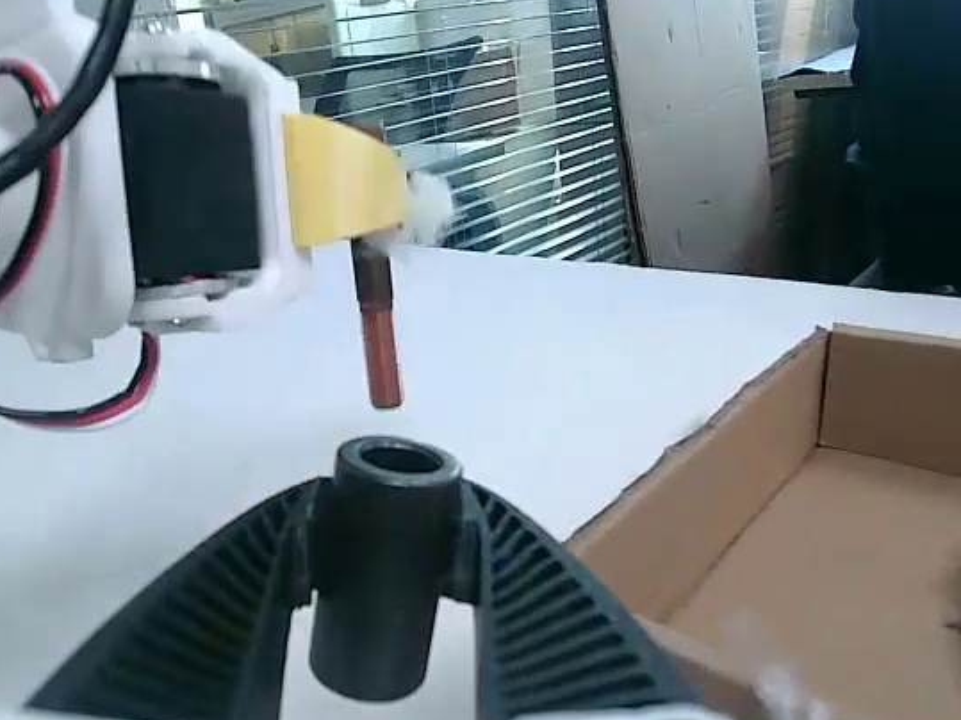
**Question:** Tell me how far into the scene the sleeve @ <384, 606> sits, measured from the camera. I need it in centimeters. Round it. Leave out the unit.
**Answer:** 11

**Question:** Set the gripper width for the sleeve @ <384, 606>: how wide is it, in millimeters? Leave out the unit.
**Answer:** 21

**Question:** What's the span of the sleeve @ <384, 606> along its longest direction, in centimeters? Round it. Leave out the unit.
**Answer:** 4

